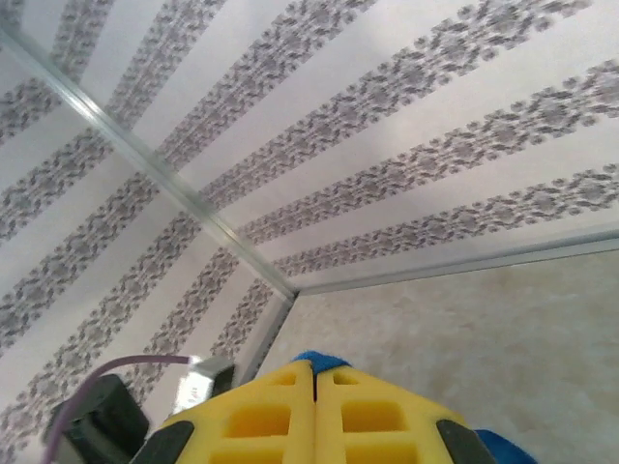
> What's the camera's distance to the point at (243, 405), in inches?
Around 2.7 inches
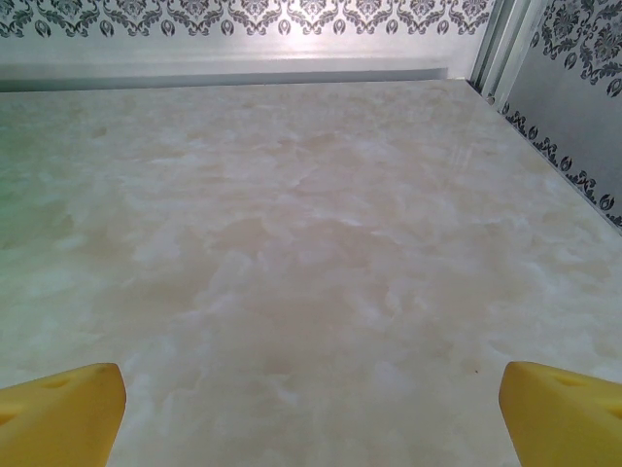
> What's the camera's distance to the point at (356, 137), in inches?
Around 13.0 inches
